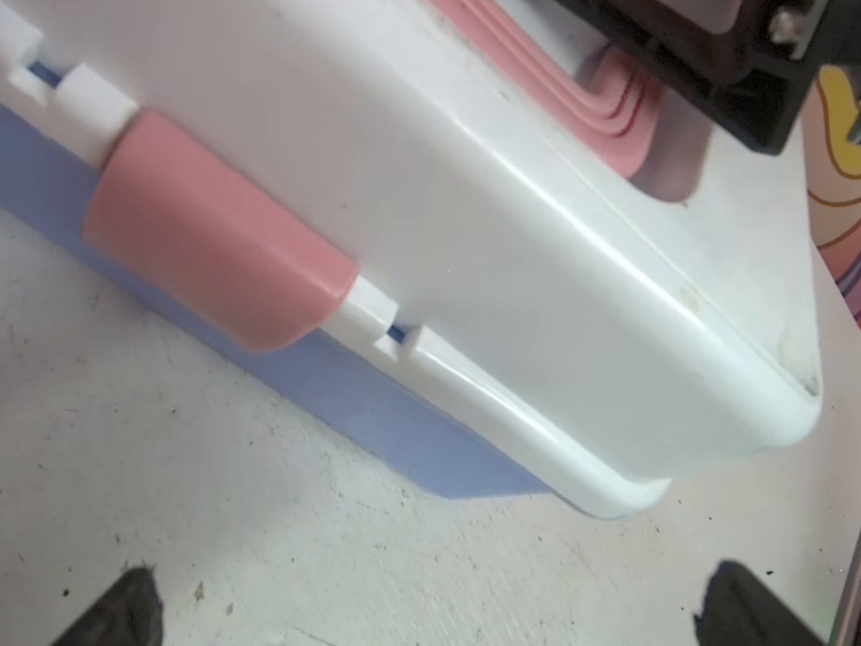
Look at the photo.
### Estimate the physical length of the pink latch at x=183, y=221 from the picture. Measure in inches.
1.9 inches.

